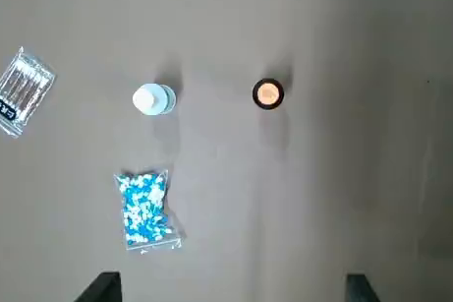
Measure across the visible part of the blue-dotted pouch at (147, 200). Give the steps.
Physical size ≈ 12.5 cm
Endpoints: (143, 174), (154, 246)
Apparent size = sqrt((154 - 143)^2 + (246 - 174)^2) = 73 px
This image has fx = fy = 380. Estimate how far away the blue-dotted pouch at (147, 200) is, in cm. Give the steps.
Depth = focal length * physical size / apparent size = 380 * 12.5 / 73 = 65.1 cm
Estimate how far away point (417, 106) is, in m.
0.605
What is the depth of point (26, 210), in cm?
64.2
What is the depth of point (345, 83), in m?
0.601
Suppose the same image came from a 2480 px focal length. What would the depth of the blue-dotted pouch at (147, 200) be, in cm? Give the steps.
Depth = focal length * physical size / apparent size = 2480 * 12.5 / 73 = 424.7 cm
